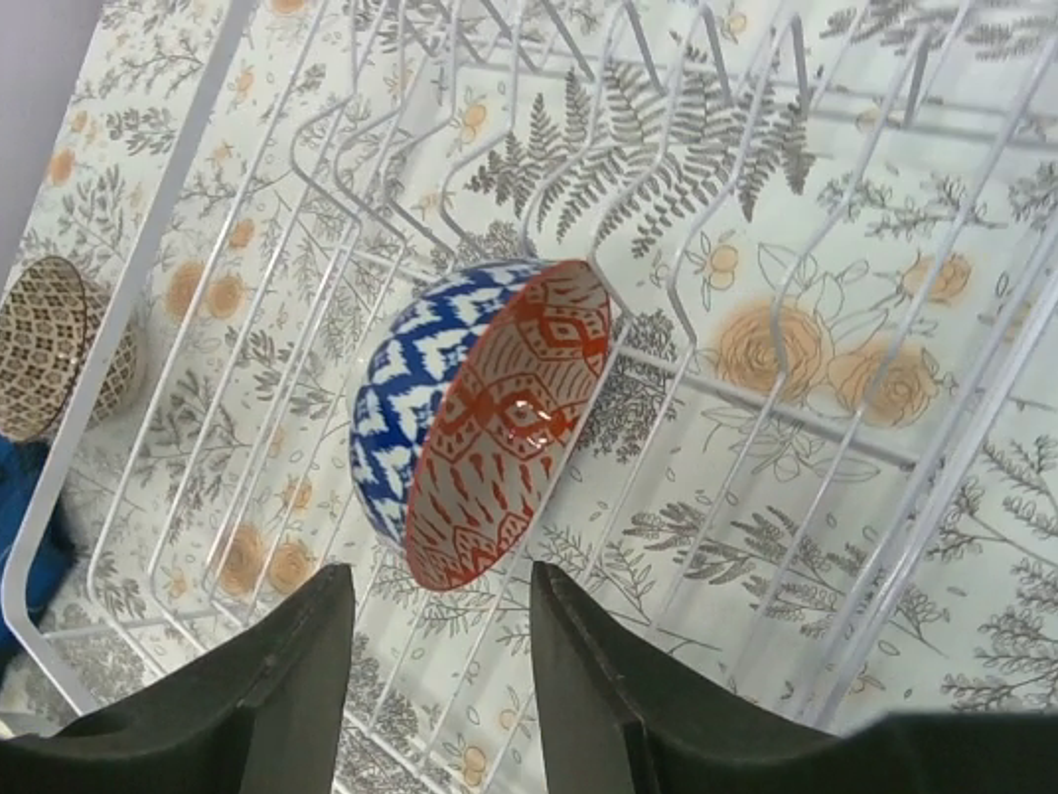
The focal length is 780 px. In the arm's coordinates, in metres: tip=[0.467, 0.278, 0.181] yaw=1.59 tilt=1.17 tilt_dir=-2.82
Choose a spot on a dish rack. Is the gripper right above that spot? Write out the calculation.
Dish rack: at (798, 396)
Spot straight below the gripper: (708, 610)
Gap right in the image ~ 0.037 m
Gap up in the image ~ 0.074 m
Image right, in the arm's axes = (cos(yaw), sin(yaw)) = (cos(1.59), sin(1.59)) = (-0.019, 1.000)
Image up, in the arm's axes = (-sin(yaw), cos(yaw)) = (-1.000, -0.019)
Move = gap right * image right + gap up * image up = 0.037 * (-0.019, 1.000) + 0.074 * (-1.000, -0.019) = (-0.075, 0.036) m
Target = tip + move = (0.467, 0.278) + (-0.075, 0.036) = (0.392, 0.314) m
Length of the move = sqrt((-0.075)**2 + 0.036**2) = 0.083 m
Lined up (within 0.02 m)? 0.083 >= 0.02, so no
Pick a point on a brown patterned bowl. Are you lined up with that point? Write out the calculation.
Brown patterned bowl: at (75, 305)
Spot straight below the gripper: (708, 610)
Gap right in the image ~ -0.350 m
Gap up in the image ~ 0.188 m
Image right, in the arm's axes = (cos(yaw), sin(yaw)) = (cos(1.59), sin(1.59)) = (-0.019, 1.000)
Image up, in the arm's axes = (-sin(yaw), cos(yaw)) = (-1.000, -0.019)
Move = gap right * image right + gap up * image up = -0.350 * (-0.019, 1.000) + 0.188 * (-1.000, -0.019) = (-0.181, -0.354) m
Target = tip + move = (0.467, 0.278) + (-0.181, -0.354) = (0.286, -0.076) m
Length of the move = sqrt((-0.181)**2 + (-0.354)**2) = 0.398 m
Lined up (within 0.02 m)? 0.398 >= 0.02, so no
